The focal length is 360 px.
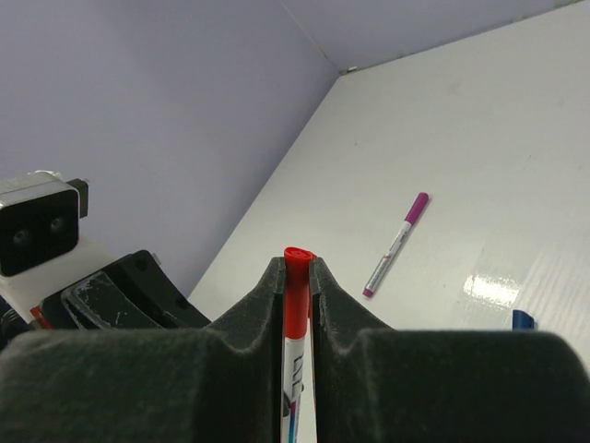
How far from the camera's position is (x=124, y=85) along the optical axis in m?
0.663

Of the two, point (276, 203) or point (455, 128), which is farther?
point (276, 203)

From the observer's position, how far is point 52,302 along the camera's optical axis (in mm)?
173

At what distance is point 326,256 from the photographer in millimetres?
509

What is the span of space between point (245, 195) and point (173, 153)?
17.9 cm

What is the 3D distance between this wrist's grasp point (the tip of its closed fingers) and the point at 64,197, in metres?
0.126

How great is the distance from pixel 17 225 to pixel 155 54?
625 mm

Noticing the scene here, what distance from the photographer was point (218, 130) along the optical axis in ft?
2.513

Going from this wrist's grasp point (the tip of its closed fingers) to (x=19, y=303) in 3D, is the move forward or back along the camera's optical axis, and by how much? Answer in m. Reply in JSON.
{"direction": "forward", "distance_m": 0.023}

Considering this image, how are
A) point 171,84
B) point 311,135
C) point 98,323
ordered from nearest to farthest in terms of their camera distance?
point 98,323
point 171,84
point 311,135

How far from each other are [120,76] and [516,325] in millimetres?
719

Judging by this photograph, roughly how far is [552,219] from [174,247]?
65.9cm

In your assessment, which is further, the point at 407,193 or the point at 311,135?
the point at 311,135

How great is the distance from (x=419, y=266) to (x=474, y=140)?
0.576ft

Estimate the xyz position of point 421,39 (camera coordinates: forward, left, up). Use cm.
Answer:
(68.1, -22.9, 35.5)

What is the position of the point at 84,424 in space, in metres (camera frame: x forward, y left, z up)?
(0.030, 0.018, -0.017)

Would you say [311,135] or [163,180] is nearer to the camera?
[163,180]

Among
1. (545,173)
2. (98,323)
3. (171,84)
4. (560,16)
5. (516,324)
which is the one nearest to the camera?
(98,323)

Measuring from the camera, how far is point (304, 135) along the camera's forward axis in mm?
809

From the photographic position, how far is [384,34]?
72.3 cm

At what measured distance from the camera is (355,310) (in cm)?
8.9

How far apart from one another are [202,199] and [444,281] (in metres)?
0.556

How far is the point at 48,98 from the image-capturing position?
607 millimetres

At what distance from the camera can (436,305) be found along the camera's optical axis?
0.348m

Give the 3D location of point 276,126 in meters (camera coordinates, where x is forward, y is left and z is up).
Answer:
(0.834, 0.057, 0.229)

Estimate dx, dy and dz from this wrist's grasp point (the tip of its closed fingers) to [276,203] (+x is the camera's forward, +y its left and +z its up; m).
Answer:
(0.565, 0.048, 0.061)

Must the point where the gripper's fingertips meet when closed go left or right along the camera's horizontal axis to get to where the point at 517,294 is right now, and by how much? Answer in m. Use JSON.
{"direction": "right", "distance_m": 0.183}
